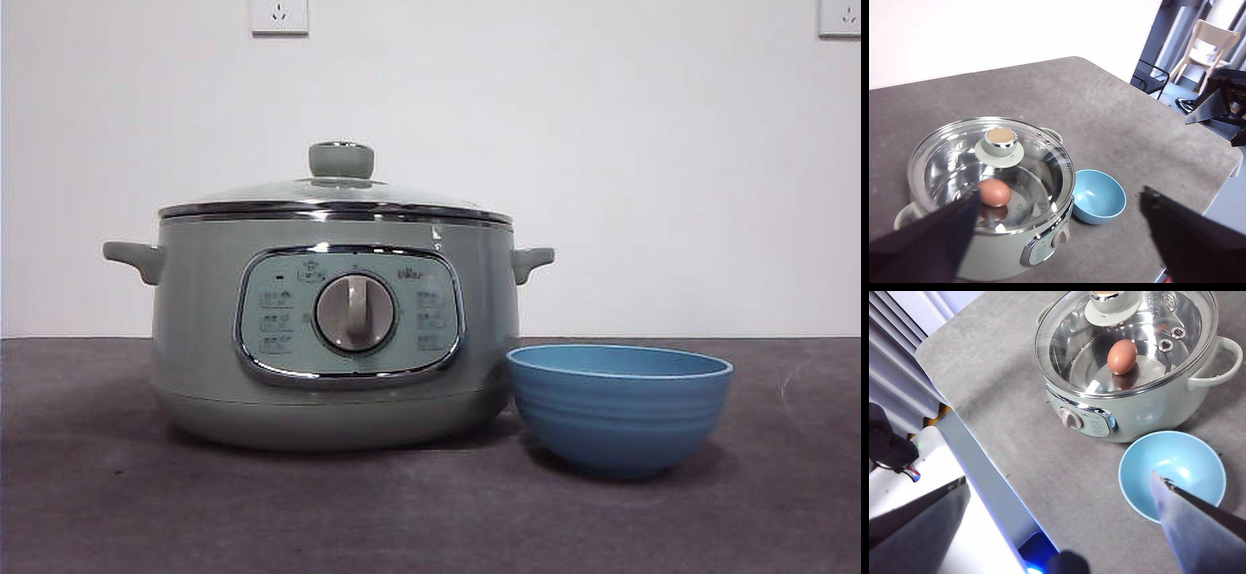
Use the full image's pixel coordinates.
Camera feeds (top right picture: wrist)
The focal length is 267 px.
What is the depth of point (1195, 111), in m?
0.529
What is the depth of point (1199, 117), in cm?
52.6
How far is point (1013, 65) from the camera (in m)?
1.016
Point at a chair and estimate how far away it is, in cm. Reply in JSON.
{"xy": [1211, 44], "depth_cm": 261.8}
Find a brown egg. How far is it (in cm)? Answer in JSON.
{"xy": [993, 193], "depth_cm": 43.8}
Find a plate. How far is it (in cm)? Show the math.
Position in the image: (1098, 196)
Edge pixels: (1097, 225), (1103, 172)
Size in the image = sqrt((1103 - 1097)^2 + (225 - 172)^2) = 53 px
Physical size: about 11.1 cm
Depth = focal length * physical size / size in the image = 267 * 11.1 / 53 = 55.9 cm
